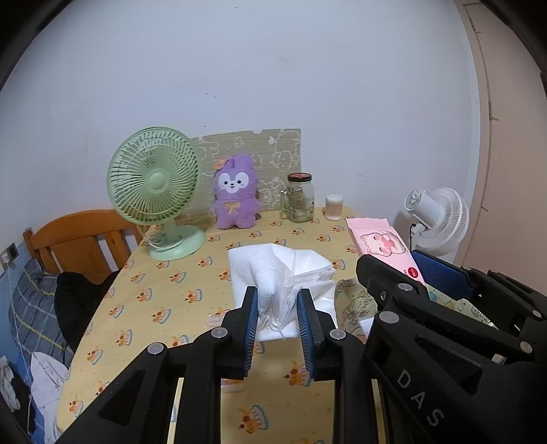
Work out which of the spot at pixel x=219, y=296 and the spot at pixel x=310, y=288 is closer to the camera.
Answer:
the spot at pixel x=310, y=288
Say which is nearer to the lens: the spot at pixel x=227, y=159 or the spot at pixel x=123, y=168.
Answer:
the spot at pixel x=123, y=168
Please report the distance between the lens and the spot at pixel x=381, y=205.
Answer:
0.782 metres
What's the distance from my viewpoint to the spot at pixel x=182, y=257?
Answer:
0.498 metres
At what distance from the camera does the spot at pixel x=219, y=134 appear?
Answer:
0.584 metres
